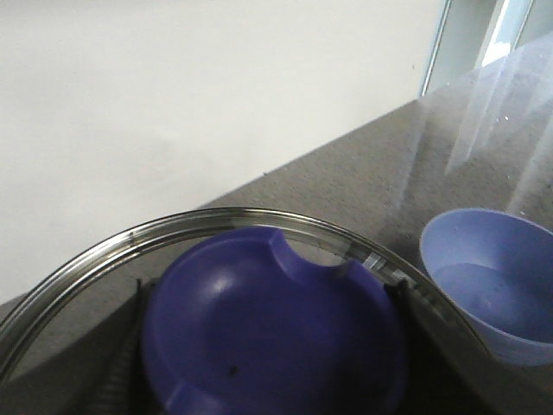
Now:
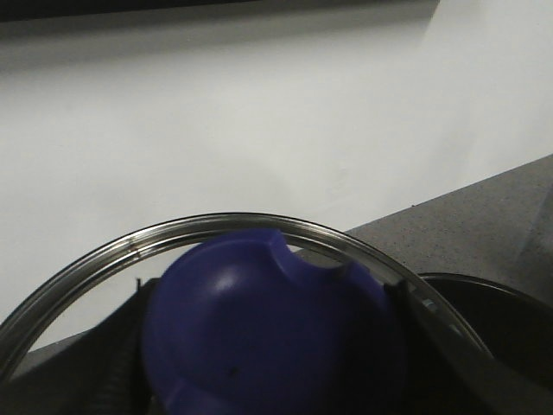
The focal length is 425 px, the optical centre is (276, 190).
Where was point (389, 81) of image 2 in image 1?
[204, 30]
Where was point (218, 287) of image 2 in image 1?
moved
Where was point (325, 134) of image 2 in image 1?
[129, 98]
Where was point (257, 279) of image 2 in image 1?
moved
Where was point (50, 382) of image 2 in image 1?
on the gripper
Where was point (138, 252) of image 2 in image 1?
moved
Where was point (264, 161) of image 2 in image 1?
[44, 138]
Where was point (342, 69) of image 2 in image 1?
[132, 13]
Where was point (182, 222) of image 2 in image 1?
moved
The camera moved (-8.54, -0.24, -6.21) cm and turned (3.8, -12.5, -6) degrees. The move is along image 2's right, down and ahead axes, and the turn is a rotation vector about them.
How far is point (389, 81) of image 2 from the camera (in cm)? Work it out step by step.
Same point in image 1: (204, 30)
Lens distortion: small
With the camera's turn undone = (204, 30) rotated by (-3.8, 12.5, 6) degrees = (313, 61)
Shift in x = 313 - 389 = -76 px
Pixels from centre = 313 - 276 = 37 px
Depth = (focal length · move right - pixels from centre · move ahead) / shift = (425 · (-8.54) - 37 · (-6.21)) / (-76) = (-3629.5 - (-229.77)) / (-76) = -3399.73 / (-76) = 44.7 cm
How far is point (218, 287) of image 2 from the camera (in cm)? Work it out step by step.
Same point in image 1: it moved, so can't triangulate
Estimated depth ≈ 9.9 cm
